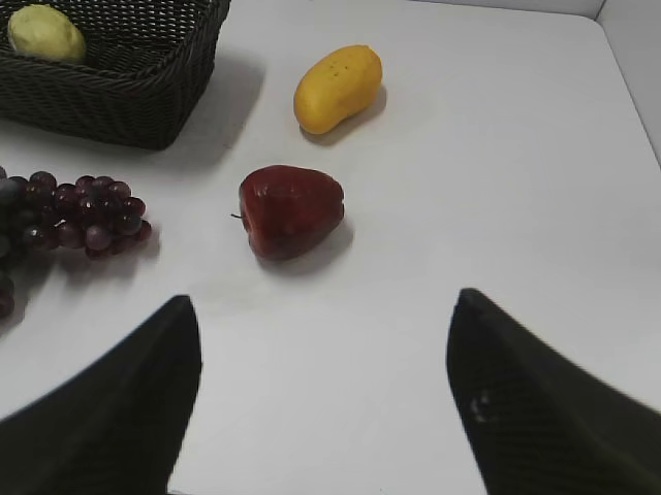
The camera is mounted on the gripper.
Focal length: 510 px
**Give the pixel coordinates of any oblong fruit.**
column 338, row 87

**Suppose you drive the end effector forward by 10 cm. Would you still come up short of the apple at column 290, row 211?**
Yes.

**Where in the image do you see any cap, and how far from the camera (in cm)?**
Can't see any cap.

